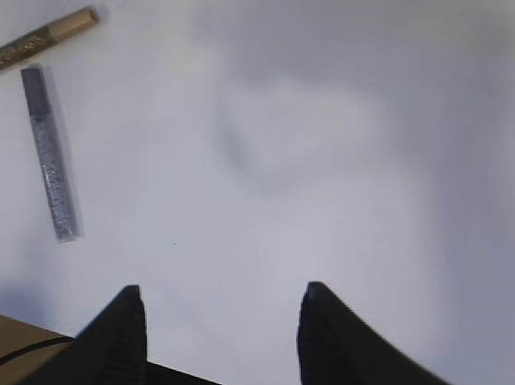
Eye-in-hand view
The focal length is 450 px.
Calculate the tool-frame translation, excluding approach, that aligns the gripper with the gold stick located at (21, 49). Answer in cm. The alignment correction needed for the gold stick located at (21, 49) in gripper coordinates is 13.7 cm to the left and 3.9 cm up.
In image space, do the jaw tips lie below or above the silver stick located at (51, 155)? In the picture, the jaw tips are below the silver stick located at (51, 155).
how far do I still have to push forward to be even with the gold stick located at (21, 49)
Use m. That'd be 0.244 m.
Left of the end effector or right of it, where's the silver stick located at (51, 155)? Left for the silver stick located at (51, 155).
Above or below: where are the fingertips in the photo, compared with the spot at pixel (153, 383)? The fingertips appear above the spot at pixel (153, 383) in the photo.
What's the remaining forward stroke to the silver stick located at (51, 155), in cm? That'd be 22.5 cm.
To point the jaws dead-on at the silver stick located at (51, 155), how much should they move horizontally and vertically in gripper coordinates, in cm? Move the gripper 12.1 cm to the left and 3.4 cm down.
